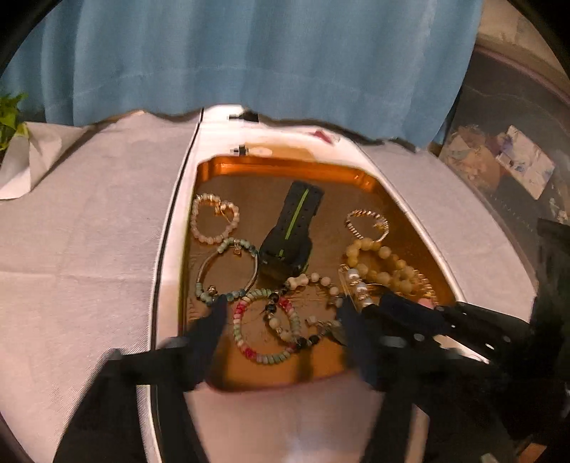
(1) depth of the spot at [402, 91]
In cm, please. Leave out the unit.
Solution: 31.7
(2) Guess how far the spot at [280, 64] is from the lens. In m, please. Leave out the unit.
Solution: 0.288
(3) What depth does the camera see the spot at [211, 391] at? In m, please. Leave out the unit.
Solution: 0.110
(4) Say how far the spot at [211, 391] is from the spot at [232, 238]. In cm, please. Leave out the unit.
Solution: 12.4
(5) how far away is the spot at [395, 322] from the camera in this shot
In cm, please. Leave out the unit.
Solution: 11.9
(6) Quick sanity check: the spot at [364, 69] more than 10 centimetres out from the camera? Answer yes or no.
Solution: yes
